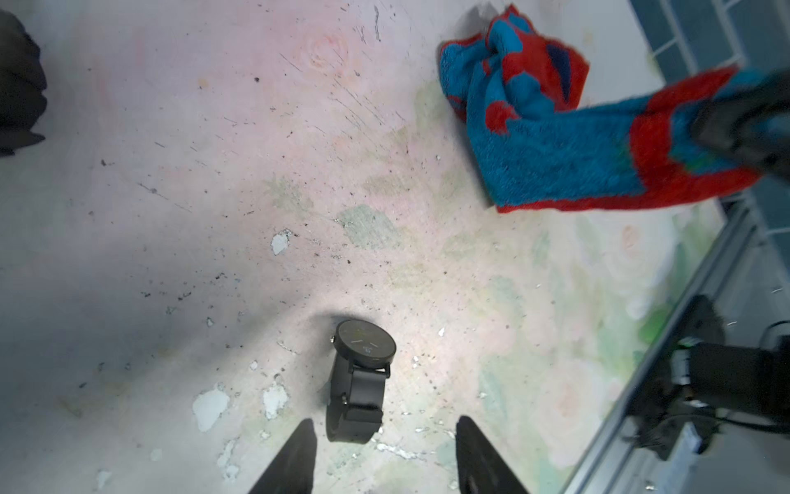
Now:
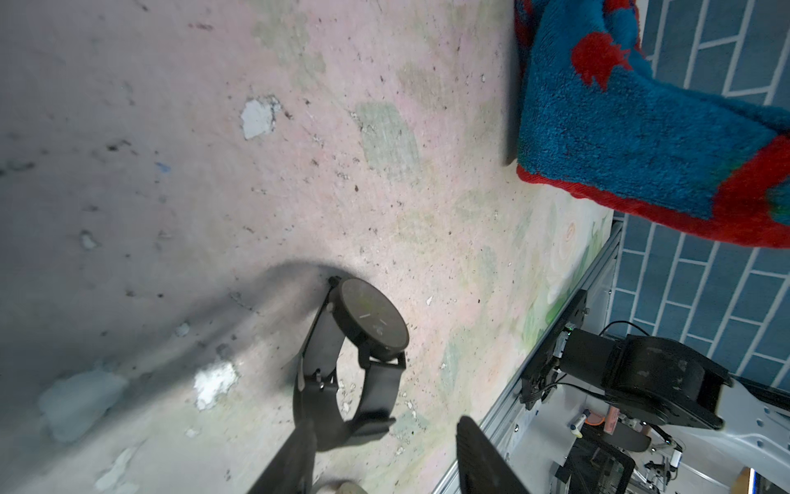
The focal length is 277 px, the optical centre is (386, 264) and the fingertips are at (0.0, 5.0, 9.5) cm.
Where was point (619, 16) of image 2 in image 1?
[514, 81]
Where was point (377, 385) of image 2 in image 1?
[360, 384]
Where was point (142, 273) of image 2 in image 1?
[233, 335]
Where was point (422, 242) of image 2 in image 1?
[418, 285]
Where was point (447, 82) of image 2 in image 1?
[405, 174]
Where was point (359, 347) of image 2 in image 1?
[347, 360]
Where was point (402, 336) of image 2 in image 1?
[388, 351]
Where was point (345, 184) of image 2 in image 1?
[339, 261]
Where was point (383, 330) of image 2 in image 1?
[372, 350]
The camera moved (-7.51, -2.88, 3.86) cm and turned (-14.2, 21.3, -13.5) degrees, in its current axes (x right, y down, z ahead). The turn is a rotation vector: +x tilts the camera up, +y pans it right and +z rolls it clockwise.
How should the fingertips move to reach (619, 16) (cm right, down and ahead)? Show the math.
Match in image 1: (514, 81)
Lens distortion: small
Corrected for the turn = (514, 81) rotated by (14.2, -21.3, 13.5) degrees = (464, 25)
Shift in x = 464 - 619 = -155 px
Pixels from centre = 464 - 386 = 78 px
Depth = (focal length × move right - pixels from centre × move ahead) / shift = (277 × (-7.51) - 78 × 3.86) / (-155) = (-2080.27 - 301.08) / (-155) = -2381.35 / (-155) = 15.4 cm
Right of the camera ≈ 13.0 cm
Down from the camera ≈ -12.9 cm
From the fingertips = (right, down, depth) - fingertips = (13.0, -12.9, 15.4) - (0.0, 5.0, 9.5) = (13.0, -17.9, 5.9) cm
Would the fingertips close on that exact spot? no
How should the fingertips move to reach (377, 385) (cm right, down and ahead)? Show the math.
Match in image 1: (360, 384)
Lens distortion: small
Corrected for the turn = (360, 384) rotated by (14.2, -21.3, 13.5) degrees = (232, 296)
Shift in x = 232 - 377 = -145 px
Pixels from centre = 232 - 386 = -154 px
Depth = (focal length × move right - pixels from centre × move ahead) / shift = (277 × (-7.51) - (-154) × 3.86) / (-145) = (-2080.27 - (-594.44)) / (-145) = -1485.83 / (-145) = 10.2 cm
Right of the camera ≈ -0.3 cm
Down from the camera ≈ 4.2 cm
From the fingertips = (right, down, depth) - fingertips = (-0.3, 4.2, 10.2) - (0.0, 5.0, 9.5) = (-0.3, -0.8, 0.7) cm
Would the fingertips close on that exact spot? maybe
